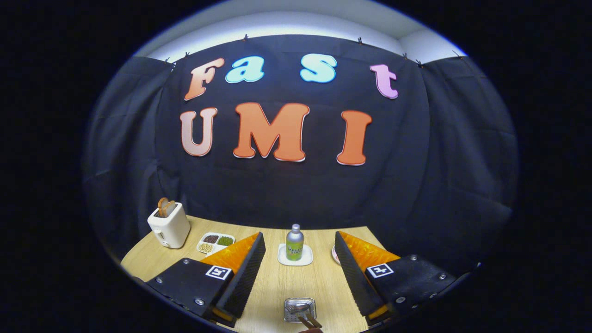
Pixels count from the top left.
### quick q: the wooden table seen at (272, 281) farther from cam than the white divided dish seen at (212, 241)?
nope

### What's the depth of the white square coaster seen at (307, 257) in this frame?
49.6 cm

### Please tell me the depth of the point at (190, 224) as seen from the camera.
61.1 cm

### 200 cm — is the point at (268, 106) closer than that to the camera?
yep

